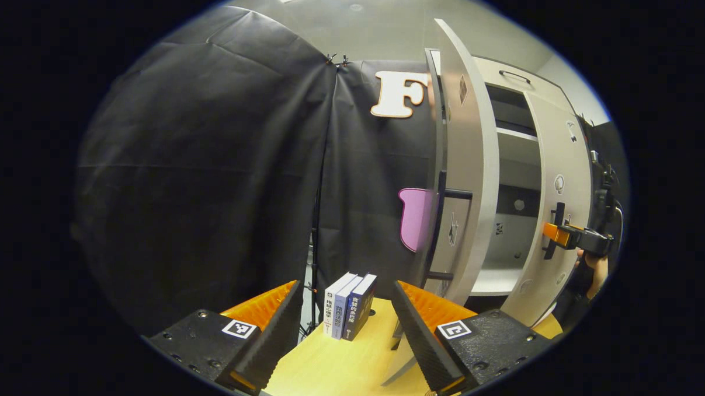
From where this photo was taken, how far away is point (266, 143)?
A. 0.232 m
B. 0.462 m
B

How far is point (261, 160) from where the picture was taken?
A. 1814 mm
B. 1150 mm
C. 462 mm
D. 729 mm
C

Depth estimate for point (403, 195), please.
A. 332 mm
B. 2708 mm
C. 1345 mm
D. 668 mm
D

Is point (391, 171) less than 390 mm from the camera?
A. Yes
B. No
B

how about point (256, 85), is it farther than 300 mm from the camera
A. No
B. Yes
B

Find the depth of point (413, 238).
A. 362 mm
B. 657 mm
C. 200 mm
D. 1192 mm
B

